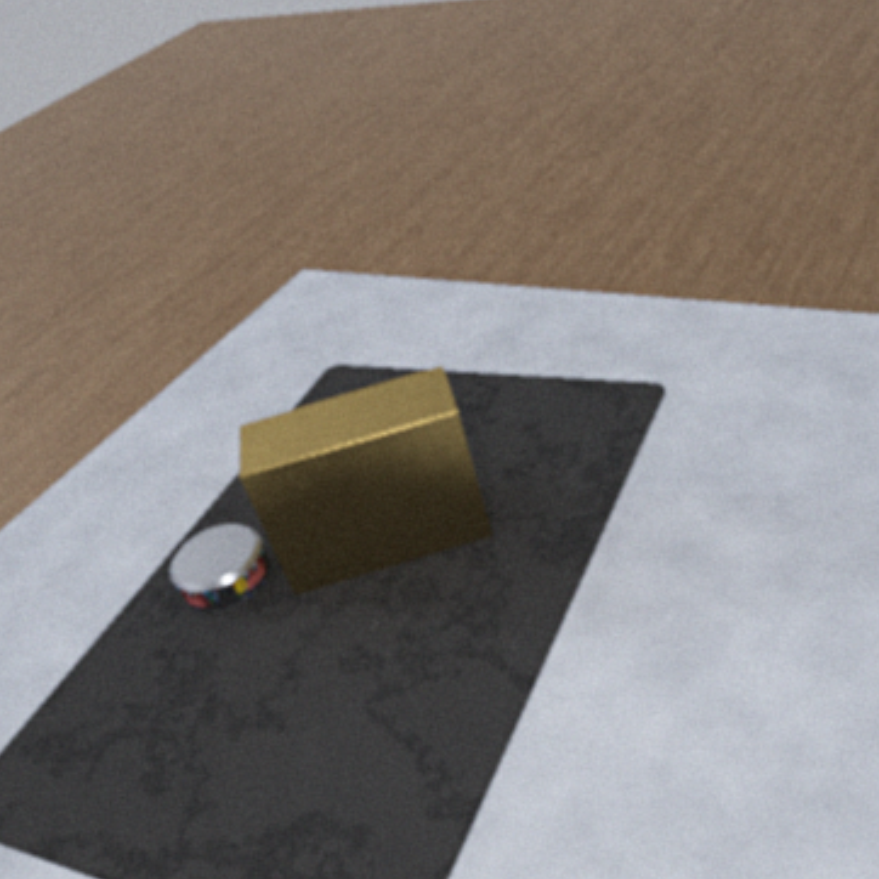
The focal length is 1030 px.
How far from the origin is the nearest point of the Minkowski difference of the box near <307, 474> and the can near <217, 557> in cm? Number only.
2.0

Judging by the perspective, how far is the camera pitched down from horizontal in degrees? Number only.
35

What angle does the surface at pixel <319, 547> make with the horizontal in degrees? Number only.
90

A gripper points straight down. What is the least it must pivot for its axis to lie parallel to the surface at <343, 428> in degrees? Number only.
90

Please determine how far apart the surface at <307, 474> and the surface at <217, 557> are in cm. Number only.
14.7

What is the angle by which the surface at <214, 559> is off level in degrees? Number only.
0

